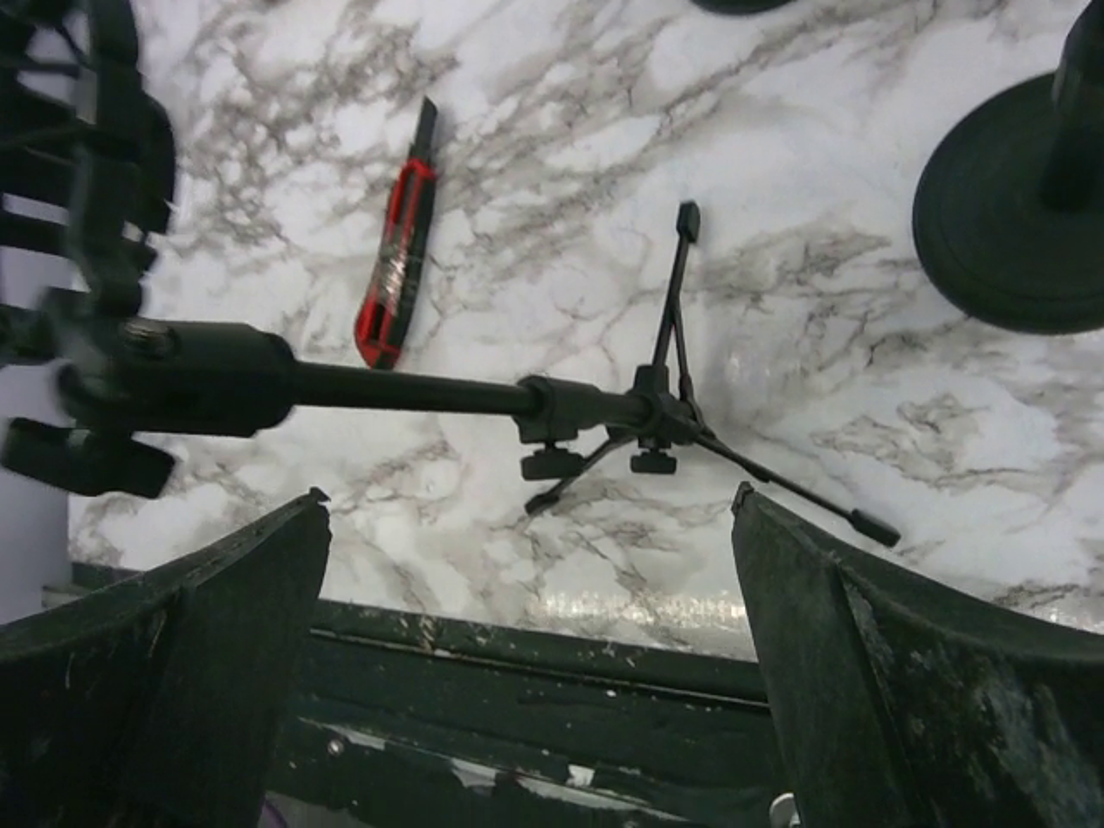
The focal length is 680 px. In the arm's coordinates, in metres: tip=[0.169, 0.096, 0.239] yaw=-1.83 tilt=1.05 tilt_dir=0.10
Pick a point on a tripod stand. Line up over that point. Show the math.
Tripod stand: pixel (656, 416)
Going straight down, the gripper lands at: (782, 481)
Error right in the picture ≈ -0.037 m
Error up in the picture ≈ 0.031 m
Picture right, in the arm's axes = (cos(yaw), sin(yaw)) = (cos(-1.83), sin(-1.83)) = (-0.256, -0.967)
Picture up, in the arm's axes = (-sin(yaw), cos(yaw)) = (0.967, -0.256)
Move = error right × picture right + error up × picture up = -0.037 × (-0.256, -0.967) + 0.031 × (0.967, -0.256) = (0.039, 0.028) m
Goal = tip + move = (0.169, 0.096) + (0.039, 0.028) = (0.208, 0.124) m
Length of the move = √(0.039² + 0.028²) = 0.048 m
Lined up already (within 0.02 m)? 0.048 ≥ 0.02, so no
